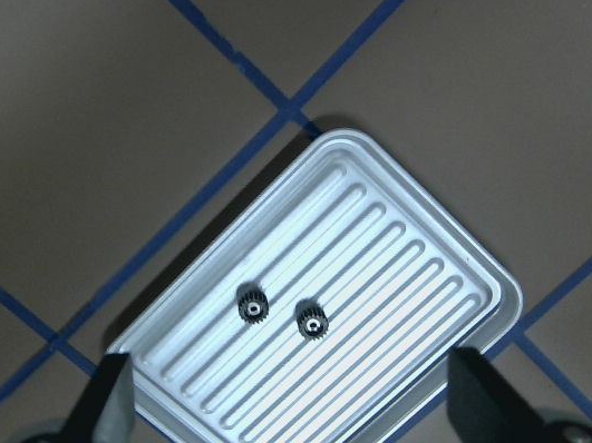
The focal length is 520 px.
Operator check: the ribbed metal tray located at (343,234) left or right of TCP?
right
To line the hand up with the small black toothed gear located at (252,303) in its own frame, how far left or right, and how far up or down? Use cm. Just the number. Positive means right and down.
-1.0, 5.3
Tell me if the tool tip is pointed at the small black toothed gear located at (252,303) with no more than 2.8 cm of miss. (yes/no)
No
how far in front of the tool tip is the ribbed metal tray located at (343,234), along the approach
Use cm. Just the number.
20.4
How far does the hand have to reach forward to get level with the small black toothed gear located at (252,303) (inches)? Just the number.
7.7
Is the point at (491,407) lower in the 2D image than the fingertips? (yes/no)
Yes
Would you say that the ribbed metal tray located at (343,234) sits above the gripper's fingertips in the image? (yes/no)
Yes
